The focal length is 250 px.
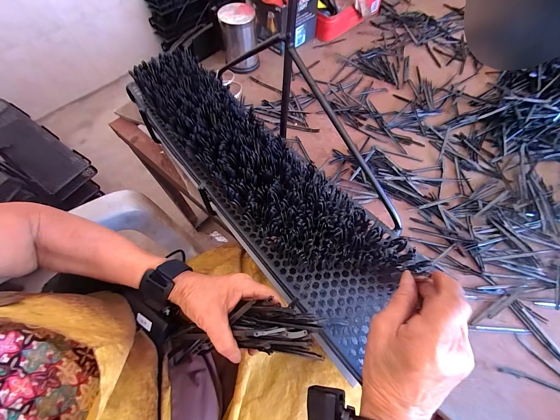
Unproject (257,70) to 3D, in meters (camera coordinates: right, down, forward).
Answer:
(-0.057, -0.347, 0.627)

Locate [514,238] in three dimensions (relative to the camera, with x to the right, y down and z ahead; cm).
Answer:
(37.2, 4.5, 39.6)

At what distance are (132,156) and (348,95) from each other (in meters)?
1.110

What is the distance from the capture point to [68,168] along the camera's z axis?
100.7cm

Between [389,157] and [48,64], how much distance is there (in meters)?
1.572

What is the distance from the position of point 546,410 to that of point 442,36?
2.589 feet

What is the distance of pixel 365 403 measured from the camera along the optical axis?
185 millimetres

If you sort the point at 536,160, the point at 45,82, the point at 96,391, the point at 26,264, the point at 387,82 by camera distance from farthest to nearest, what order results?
the point at 45,82 → the point at 387,82 → the point at 536,160 → the point at 26,264 → the point at 96,391

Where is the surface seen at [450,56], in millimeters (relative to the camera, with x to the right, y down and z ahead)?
(425, -382, 625)

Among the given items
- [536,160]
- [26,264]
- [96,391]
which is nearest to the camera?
[96,391]

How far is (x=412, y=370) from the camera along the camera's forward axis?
154 mm

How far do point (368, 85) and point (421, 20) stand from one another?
11.62 inches

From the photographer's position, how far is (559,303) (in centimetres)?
36.4

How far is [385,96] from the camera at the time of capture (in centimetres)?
58.6

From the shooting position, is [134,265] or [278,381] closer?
[134,265]

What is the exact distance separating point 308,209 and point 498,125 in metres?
0.497

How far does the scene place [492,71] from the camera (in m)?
0.596

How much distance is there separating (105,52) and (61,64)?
0.770ft

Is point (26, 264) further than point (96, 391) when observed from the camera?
Yes

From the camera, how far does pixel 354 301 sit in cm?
27.4

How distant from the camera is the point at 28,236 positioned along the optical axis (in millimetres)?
257

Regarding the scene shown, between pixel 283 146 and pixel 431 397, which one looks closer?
pixel 431 397

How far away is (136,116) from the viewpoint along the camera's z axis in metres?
0.547
